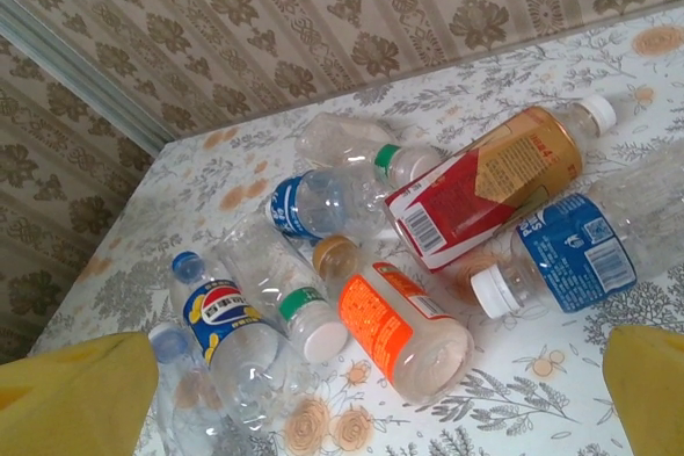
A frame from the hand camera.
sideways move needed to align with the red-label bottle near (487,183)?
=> The TCP must translate sideways to align with the red-label bottle near (487,183), by 3.1 inches right.
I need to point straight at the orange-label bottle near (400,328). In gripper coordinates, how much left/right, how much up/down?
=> To line the gripper up with the orange-label bottle near (400,328) in its own frame, it should move 0.6 inches right and 5.1 inches down.
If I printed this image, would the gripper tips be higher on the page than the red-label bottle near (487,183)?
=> No.
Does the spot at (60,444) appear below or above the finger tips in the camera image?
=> The spot at (60,444) appears below the finger tips in the camera image.
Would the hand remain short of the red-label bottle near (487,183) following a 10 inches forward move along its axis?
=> No
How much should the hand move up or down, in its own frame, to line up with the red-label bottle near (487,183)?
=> The gripper's vertical error to the red-label bottle near (487,183), expressed in its own frame, is 2.6 inches down.
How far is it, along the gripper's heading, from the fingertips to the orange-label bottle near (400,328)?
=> Moving straight along its axis, the tool tip reaches the level of the orange-label bottle near (400,328) after 5.6 inches.
